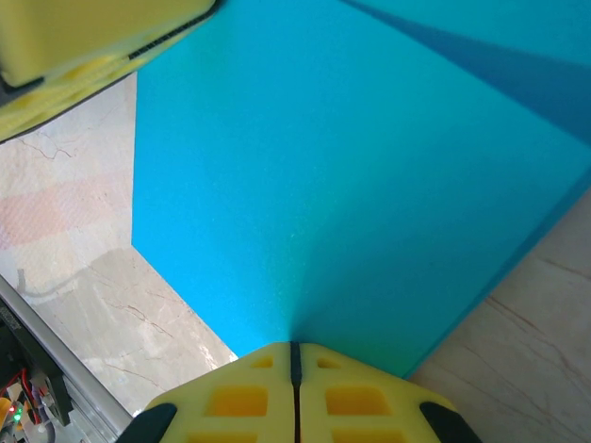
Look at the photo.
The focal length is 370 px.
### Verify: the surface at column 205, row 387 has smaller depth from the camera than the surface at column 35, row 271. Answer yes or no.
Yes

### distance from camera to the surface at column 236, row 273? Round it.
10cm

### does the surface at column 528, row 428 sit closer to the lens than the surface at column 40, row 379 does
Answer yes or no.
Yes

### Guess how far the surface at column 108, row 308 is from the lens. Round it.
17cm

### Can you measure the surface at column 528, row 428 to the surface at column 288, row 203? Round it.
6cm

